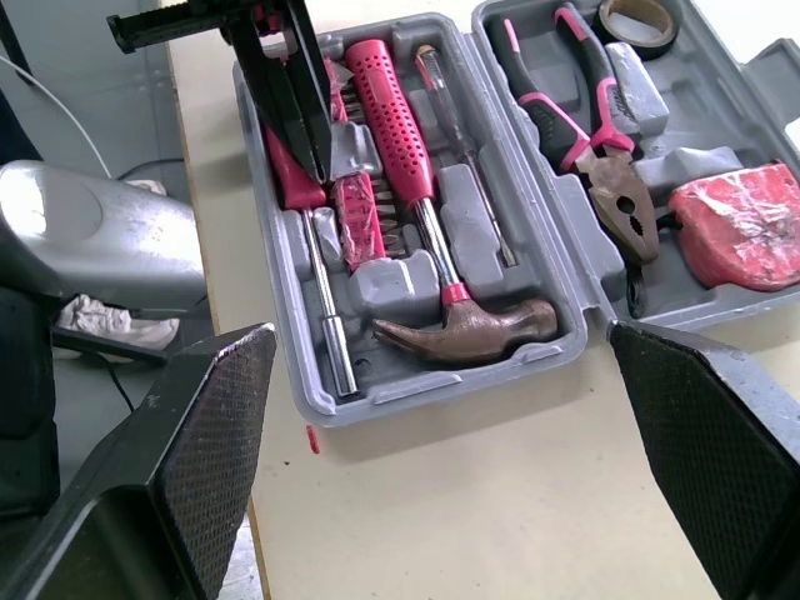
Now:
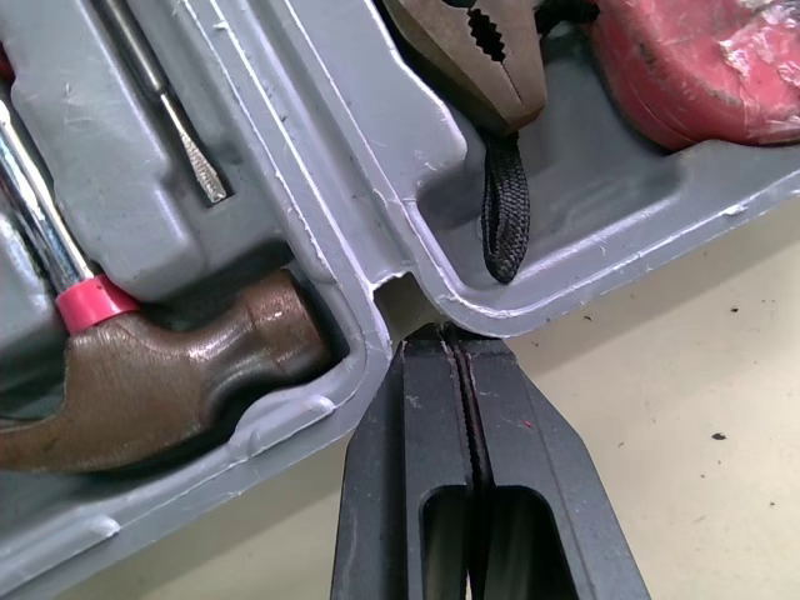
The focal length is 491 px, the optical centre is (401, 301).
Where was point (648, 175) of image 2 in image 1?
[700, 296]
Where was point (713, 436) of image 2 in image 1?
hidden
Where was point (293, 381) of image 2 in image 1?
[540, 340]
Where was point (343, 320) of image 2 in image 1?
[570, 317]
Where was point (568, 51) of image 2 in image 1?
[666, 240]
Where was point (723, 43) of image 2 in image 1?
[734, 246]
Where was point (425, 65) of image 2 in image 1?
[610, 232]
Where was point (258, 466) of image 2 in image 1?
[526, 368]
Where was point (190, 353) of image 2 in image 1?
[501, 320]
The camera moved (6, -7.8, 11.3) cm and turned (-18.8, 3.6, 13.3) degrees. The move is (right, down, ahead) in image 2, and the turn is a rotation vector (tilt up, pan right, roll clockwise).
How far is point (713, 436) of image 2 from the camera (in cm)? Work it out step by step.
Same point in image 1: hidden, so can't triangulate
Estimated depth ≈ 10.0 cm
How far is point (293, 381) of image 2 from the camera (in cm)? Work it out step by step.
Same point in image 1: (540, 340)
Lens distortion: small
With the camera's turn undone = (540, 340) rotated by (18.8, -3.6, -13.3) degrees = (498, 147)
Shift in y = 147 - 381 = -234 px
Pixels from centre = 147 - 301 = -154 px
Depth = (focal length · move down - pixels from centre · move ahead) / shift = (491 · (-7.8) - (-154) · 11.3) / (-234) = (-3829.8 - (-1740.2)) / (-234) = -2089.6 / (-234) = 8.9 cm
